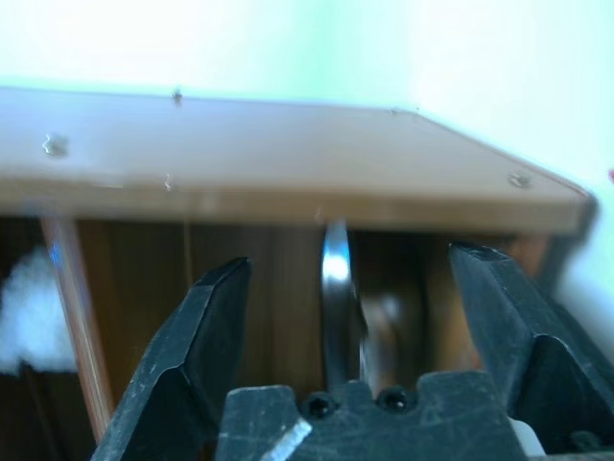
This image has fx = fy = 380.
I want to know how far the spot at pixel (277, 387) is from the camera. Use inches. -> 2.6 in, roughly.
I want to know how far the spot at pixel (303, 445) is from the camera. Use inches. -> 2.3 in, roughly.
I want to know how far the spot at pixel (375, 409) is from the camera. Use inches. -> 2.4 in, roughly.
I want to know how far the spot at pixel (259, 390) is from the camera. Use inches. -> 2.5 in, roughly.
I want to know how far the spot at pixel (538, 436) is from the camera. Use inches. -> 2.8 in, roughly.
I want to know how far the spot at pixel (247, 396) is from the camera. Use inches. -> 2.5 in, roughly.
